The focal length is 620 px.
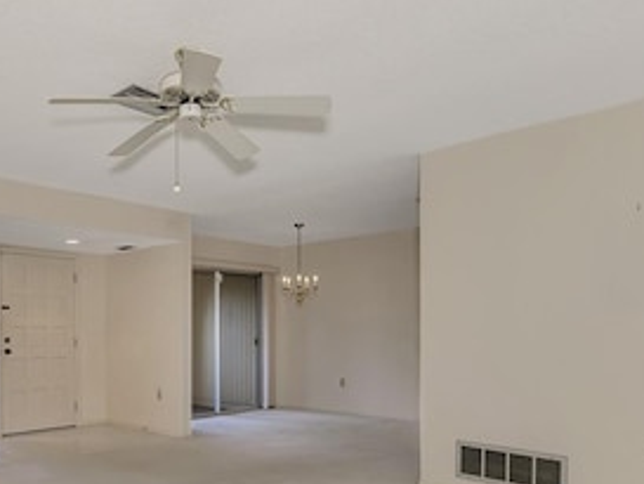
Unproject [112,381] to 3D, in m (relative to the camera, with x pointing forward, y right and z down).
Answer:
(7.16, -2.60, 1.71)

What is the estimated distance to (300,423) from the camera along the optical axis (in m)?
7.50

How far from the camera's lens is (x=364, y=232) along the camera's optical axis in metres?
8.62

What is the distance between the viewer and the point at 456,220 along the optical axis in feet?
15.3

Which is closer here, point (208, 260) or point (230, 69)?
point (230, 69)

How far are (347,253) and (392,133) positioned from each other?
4.77 m

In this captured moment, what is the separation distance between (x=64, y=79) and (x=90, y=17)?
2.12 ft

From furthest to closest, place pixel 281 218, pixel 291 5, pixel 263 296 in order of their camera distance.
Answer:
pixel 263 296, pixel 281 218, pixel 291 5

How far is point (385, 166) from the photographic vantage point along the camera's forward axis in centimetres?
514

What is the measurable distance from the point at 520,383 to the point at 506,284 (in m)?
0.65

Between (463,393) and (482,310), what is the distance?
585 mm

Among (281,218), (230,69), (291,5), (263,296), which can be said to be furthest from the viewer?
(263,296)

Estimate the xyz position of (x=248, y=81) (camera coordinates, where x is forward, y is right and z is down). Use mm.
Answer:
(3193, -393, -777)

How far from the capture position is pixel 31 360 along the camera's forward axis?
6417 millimetres

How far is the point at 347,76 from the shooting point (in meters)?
3.29

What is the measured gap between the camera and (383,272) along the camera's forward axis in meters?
8.64

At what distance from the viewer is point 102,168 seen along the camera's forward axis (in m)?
4.62

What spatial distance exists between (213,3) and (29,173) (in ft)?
9.58

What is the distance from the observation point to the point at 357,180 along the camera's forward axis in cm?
555

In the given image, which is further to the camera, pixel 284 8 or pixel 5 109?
pixel 5 109

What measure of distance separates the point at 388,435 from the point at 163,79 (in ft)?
16.5

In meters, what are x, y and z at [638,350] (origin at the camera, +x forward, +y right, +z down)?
(3.97, 1.75, 0.66)

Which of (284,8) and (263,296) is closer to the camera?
(284,8)
